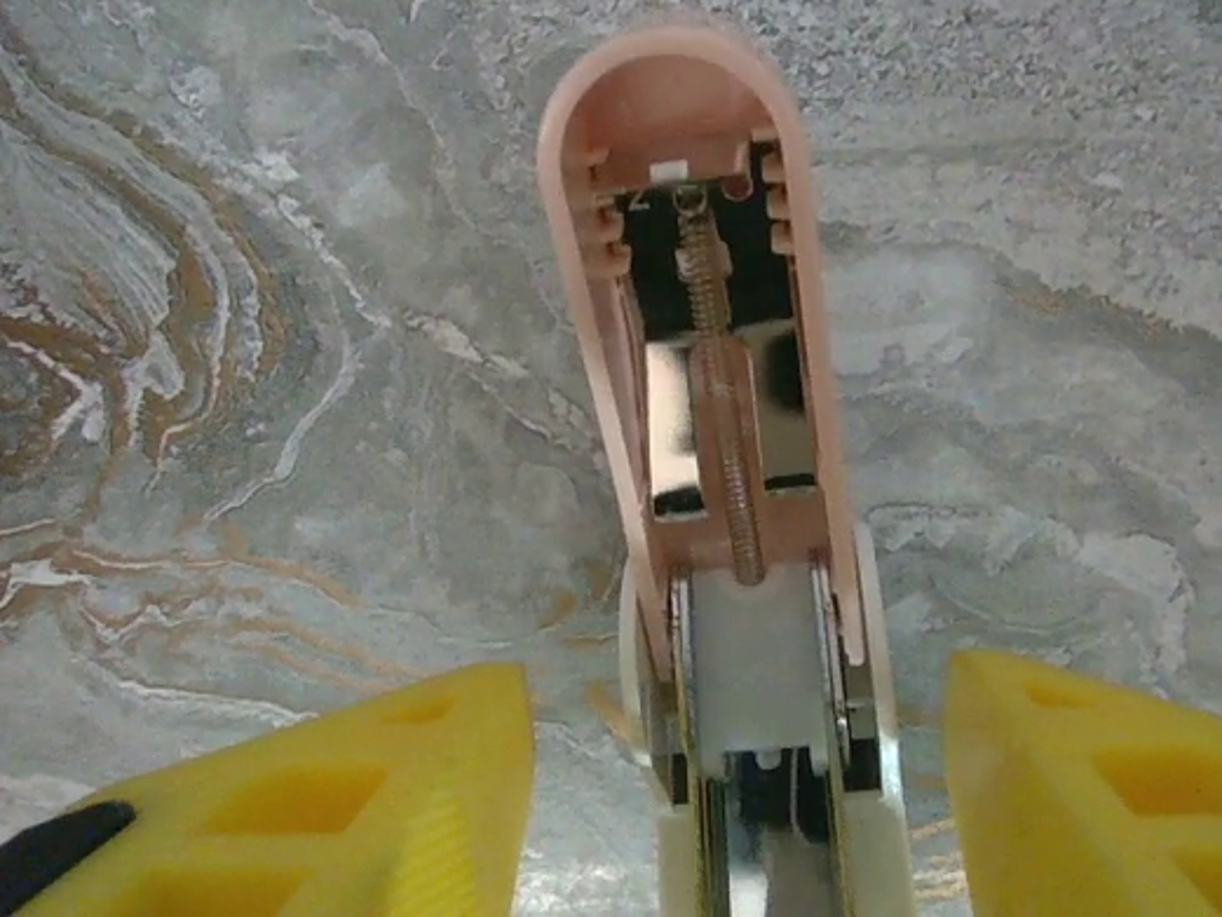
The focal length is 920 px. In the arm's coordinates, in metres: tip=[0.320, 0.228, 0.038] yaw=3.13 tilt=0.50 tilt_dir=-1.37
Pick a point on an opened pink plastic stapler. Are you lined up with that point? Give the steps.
Opened pink plastic stapler: pixel (676, 261)
Where the gripper would land: (744, 682)
Gap right in the picture ~ -0.006 m
Gap up in the picture ~ 0.045 m
Picture right, in the arm's axes = (cos(yaw), sin(yaw)) = (cos(3.13), sin(3.13)) = (-1.000, 0.012)
Picture up, in the arm's axes = (-sin(yaw), cos(yaw)) = (-0.012, -1.000)
Move = gap right * picture right + gap up * picture up = -0.006 * (-1.000, 0.012) + 0.045 * (-0.012, -1.000) = (0.005, -0.045) m
New position = tip + move = (0.320, 0.228) + (0.005, -0.045) = (0.325, 0.183) m
Length of the move = sqrt(0.005**2 + (-0.045)**2) = 0.045 m
Lined up (within 0.02 m)? 0.045 >= 0.02, so no
